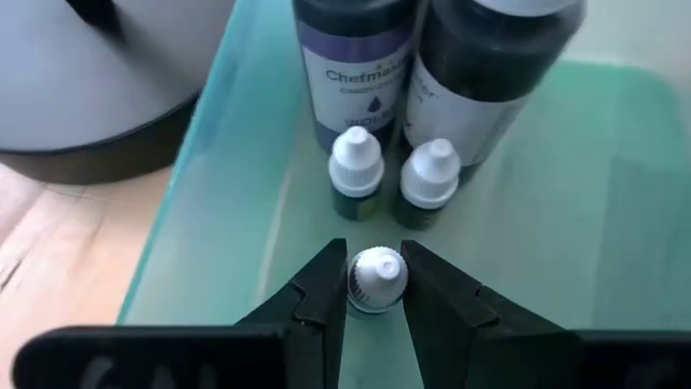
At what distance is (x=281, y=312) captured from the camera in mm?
63

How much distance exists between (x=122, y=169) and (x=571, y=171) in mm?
187

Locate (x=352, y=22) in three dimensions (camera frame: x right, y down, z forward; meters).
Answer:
(0.001, -0.041, 0.081)

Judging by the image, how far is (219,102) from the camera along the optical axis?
0.502ft

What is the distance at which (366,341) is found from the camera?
0.12 meters

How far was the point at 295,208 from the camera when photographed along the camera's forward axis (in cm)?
14.3

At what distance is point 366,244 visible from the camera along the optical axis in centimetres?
13.6

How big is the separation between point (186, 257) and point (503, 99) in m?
0.12

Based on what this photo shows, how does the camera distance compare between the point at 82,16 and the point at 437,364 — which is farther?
the point at 82,16

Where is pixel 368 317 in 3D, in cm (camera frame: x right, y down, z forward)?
(0.8, 4.3, 12.6)

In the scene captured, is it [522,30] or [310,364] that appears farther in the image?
[522,30]

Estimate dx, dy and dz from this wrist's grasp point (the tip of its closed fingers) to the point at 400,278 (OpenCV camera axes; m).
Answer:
(0.004, 0.002, -0.016)

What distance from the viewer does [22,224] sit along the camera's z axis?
0.475ft

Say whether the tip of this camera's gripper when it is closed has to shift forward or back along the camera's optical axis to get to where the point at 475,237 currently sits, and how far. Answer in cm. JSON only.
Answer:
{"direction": "forward", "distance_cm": 2.6}

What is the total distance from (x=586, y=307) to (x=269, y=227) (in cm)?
12.2

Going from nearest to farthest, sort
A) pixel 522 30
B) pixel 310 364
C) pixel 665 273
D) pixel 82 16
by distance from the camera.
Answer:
pixel 310 364 < pixel 522 30 < pixel 665 273 < pixel 82 16

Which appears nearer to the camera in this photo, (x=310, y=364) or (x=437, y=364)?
(x=310, y=364)

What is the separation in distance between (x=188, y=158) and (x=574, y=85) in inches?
7.00

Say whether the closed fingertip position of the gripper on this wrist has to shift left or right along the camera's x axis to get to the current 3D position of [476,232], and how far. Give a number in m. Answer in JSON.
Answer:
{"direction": "right", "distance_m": 0.040}

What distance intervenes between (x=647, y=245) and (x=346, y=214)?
0.12 metres

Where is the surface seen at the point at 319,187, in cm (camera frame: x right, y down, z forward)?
(-1.2, -0.4, 14.6)

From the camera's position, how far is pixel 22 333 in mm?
128

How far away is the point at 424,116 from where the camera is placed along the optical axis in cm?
10.5

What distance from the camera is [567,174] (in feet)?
0.47

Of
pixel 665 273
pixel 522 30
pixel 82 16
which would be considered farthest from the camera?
pixel 82 16

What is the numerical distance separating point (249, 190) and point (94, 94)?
7.1 centimetres

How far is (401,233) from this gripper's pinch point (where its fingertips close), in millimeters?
30
